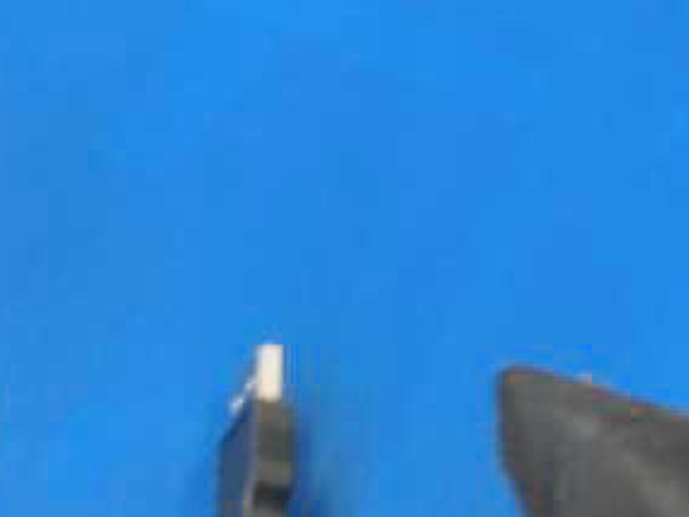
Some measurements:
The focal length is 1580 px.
What depth does the camera see the spot at x=178, y=479 at, in m?
approx. 0.259 m
Measure how much further back the spot at x=532, y=78 is relative to the spot at x=372, y=413. Give it in m.
approx. 0.062 m
Camera-wise, the spot at x=139, y=486 or the spot at x=559, y=236, which is closer?
the spot at x=139, y=486
How far does the spot at x=534, y=350 lie from the point of view of this shot, in m?
approx. 0.290 m
